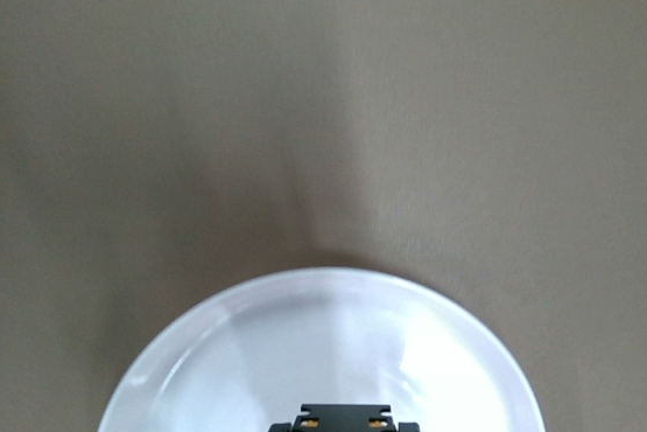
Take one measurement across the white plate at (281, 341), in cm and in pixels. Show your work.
Actual size ≈ 16.1 cm
Edges: (113, 395), (523, 376)
Size in pixels = √((523 − 113)² + (395 − 376)²) = 410 px
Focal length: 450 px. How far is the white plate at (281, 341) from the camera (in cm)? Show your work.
Depth = focal length × actual size ÷ size in pixels = 450 × 16.1 ÷ 410 = 17.7 cm
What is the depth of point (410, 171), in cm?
18.6
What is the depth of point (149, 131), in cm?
17.4
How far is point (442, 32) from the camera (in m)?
0.180
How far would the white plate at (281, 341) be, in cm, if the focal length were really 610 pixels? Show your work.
Depth = focal length × actual size ÷ size in pixels = 610 × 16.1 ÷ 410 = 24.0 cm
